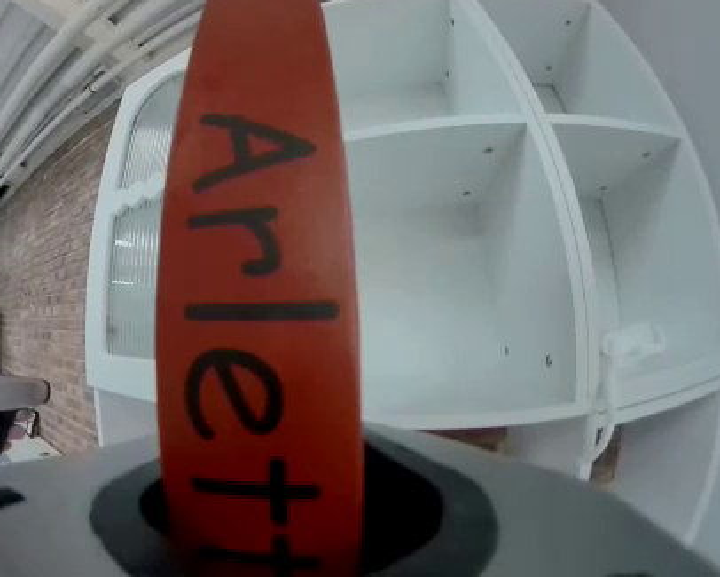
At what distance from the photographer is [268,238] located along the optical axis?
0.056 metres

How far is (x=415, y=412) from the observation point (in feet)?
0.888

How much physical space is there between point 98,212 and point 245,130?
535mm

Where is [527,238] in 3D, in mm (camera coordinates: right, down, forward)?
(220, -64, 333)

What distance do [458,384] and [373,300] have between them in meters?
0.221

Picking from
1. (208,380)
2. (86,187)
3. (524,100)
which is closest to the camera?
(208,380)

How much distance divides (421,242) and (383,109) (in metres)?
0.331

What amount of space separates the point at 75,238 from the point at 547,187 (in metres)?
1.525

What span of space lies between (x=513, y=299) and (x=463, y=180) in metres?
0.201

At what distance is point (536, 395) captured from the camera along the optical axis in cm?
30.0

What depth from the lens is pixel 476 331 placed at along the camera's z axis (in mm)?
486

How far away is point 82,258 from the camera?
0.739 metres

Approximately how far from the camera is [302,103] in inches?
2.40

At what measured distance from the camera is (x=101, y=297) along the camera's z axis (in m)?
0.318

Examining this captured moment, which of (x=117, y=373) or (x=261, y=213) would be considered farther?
(x=117, y=373)

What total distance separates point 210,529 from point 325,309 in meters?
0.063

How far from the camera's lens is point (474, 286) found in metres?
0.496

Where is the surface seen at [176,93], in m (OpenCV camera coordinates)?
(-0.315, -0.364, 0.350)

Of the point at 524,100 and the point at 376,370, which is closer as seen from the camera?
the point at 524,100

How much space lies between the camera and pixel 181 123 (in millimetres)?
58

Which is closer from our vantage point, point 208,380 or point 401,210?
point 208,380

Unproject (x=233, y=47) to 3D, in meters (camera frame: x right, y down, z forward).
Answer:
(-0.038, -0.081, 0.064)

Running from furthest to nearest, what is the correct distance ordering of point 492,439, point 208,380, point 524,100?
point 492,439, point 524,100, point 208,380
